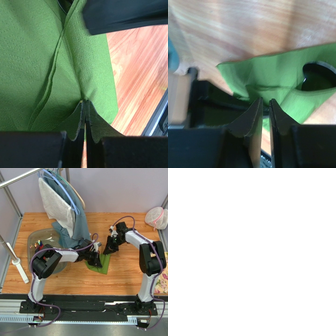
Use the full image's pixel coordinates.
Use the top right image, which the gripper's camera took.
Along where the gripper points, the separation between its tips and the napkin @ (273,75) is 4.7 cm.
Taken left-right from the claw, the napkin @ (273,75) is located 0.9 cm to the right.
